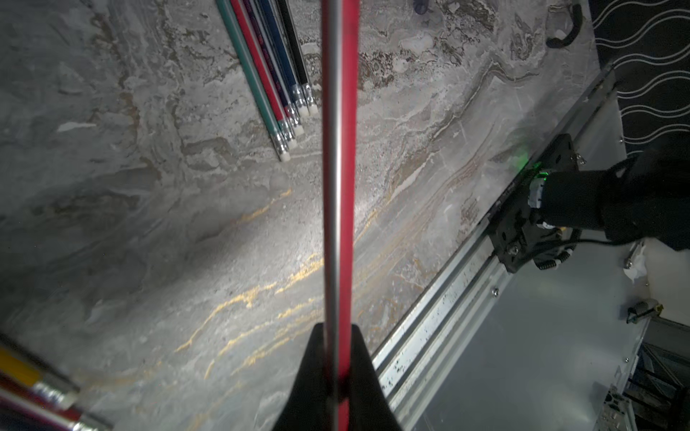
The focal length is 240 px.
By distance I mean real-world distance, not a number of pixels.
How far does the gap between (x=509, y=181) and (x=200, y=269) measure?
0.326 metres

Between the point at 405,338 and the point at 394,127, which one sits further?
the point at 405,338

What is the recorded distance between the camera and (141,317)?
135 millimetres

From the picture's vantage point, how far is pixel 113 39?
12.4 centimetres

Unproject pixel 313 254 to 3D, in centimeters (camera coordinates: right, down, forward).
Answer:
(-1.9, 3.5, 18.0)

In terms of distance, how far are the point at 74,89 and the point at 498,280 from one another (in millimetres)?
382

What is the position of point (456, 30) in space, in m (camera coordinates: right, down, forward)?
(0.115, -0.159, 0.235)

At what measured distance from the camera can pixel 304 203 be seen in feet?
0.574

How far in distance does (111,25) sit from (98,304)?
0.447ft

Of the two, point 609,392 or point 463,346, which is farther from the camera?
point 609,392

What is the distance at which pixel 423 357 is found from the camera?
238mm

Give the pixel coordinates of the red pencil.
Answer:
(345, 168)

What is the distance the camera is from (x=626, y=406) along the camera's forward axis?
1.453ft

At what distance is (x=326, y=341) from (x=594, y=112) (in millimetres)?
543

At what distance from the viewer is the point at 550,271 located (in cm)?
33.7

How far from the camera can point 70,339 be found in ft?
0.402

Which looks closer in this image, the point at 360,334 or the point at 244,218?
the point at 360,334

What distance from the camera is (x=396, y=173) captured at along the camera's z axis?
0.211 m
